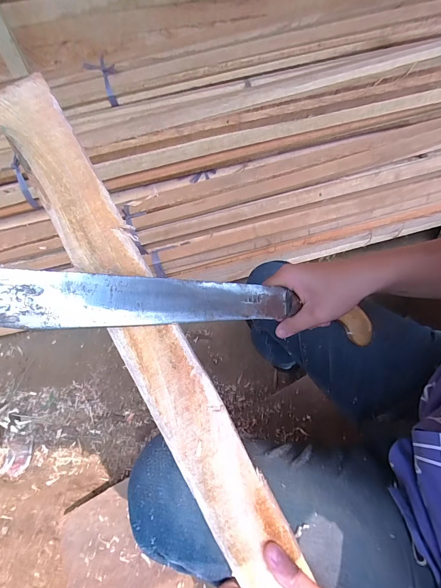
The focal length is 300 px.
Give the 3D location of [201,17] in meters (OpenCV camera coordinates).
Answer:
(-0.058, -0.781, 0.821)

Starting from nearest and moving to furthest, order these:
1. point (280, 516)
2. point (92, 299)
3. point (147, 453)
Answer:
point (92, 299)
point (280, 516)
point (147, 453)

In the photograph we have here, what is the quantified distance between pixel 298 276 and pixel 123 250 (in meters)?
0.185

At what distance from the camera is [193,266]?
0.830m

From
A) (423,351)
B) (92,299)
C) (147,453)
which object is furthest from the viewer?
(423,351)

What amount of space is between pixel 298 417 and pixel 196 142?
699 mm

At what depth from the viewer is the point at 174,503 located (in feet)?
0.860

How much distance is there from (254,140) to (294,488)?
67.8 cm

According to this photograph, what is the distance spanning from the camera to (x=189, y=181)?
792 mm

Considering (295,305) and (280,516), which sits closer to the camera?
(280,516)

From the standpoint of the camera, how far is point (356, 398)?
0.467 meters

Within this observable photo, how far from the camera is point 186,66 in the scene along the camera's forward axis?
0.764 meters

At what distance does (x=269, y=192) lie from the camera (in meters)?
0.726

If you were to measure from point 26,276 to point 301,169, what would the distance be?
681mm

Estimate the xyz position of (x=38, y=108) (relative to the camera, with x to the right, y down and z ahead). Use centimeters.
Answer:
(-18.1, -18.4, 27.8)

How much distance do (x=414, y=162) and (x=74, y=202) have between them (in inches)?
30.36

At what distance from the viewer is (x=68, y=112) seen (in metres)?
0.788

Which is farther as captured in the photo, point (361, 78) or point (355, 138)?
point (355, 138)

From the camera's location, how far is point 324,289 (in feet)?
1.060

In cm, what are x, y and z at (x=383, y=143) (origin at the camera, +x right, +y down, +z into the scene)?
(38.6, -36.3, 74.0)

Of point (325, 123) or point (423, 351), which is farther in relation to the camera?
point (325, 123)

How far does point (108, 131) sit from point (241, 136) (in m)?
0.324

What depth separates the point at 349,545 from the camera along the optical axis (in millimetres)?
291
